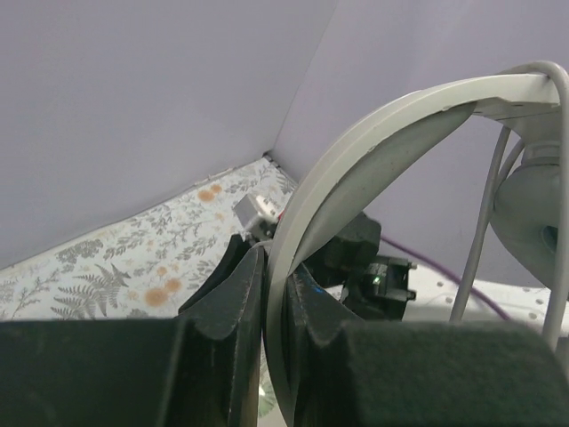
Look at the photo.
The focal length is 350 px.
How much farther the point at column 507, row 39 is than the ear cup seen at column 533, row 214 from the camera: eighteen inches.
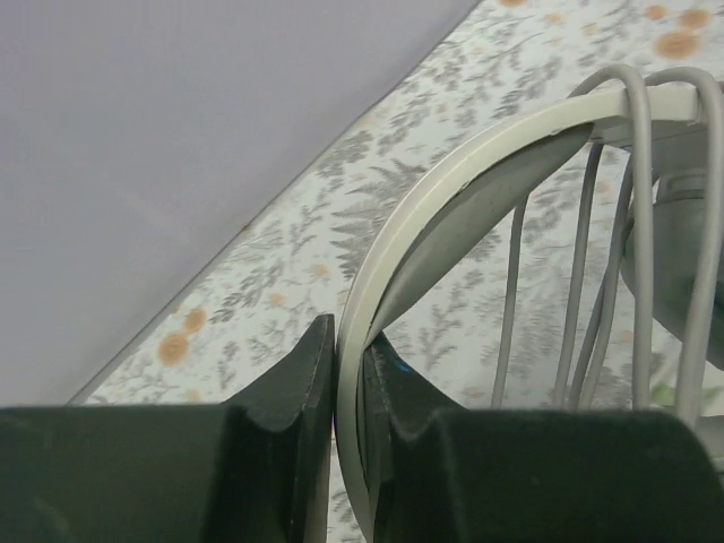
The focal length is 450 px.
How much farther the point at column 379, row 52 is than the arched light grey headband seen at column 453, row 170 from the camera: seventeen inches.
